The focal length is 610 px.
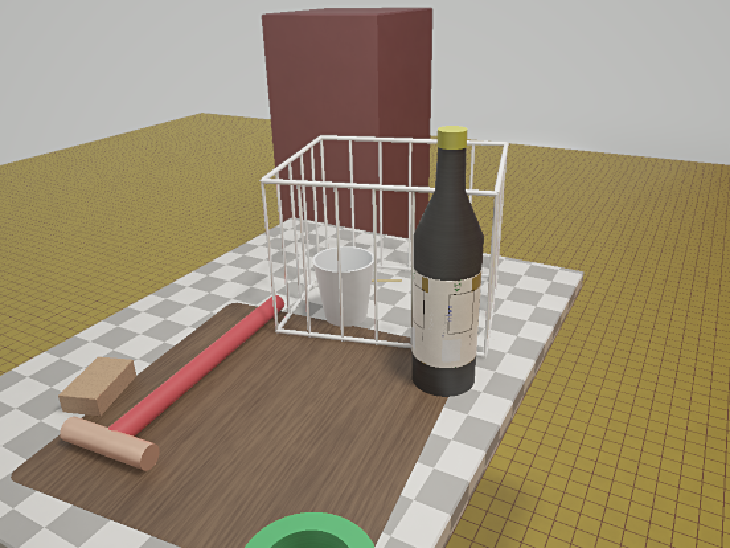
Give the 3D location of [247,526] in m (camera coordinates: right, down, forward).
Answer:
(-0.105, 0.225, 0.545)

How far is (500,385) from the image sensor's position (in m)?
0.723

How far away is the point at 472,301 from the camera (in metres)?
0.662

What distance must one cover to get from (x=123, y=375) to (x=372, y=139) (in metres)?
0.486

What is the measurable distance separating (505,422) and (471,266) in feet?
0.608

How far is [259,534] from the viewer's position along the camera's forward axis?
0.507m

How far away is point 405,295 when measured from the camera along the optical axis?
0.934 meters

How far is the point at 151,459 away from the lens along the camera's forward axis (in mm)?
611

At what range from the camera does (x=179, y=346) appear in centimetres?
81.9

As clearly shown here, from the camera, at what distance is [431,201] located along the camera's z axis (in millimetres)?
637

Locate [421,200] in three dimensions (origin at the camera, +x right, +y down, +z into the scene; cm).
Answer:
(18.2, -23.7, 195.7)

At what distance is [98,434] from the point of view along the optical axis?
62.2 centimetres

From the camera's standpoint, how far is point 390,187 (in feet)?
2.322

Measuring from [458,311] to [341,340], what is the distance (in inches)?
8.44

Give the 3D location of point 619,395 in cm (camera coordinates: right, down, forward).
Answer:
(83.2, 39.5, 199.0)

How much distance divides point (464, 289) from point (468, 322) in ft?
0.144
